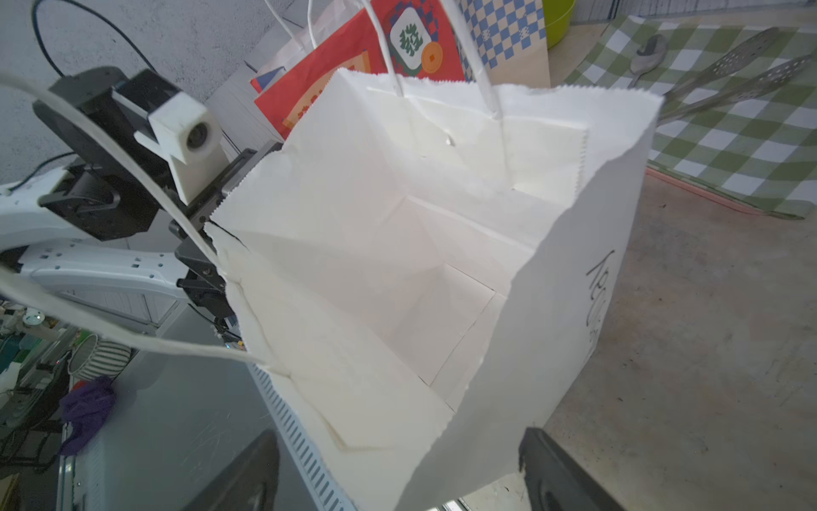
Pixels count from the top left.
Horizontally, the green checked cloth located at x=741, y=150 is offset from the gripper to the right.
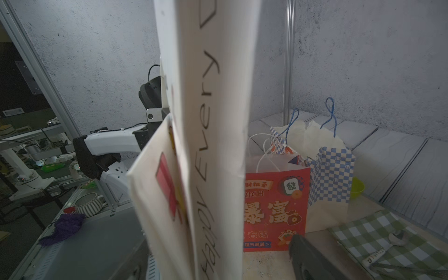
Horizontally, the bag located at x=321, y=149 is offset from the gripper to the right.
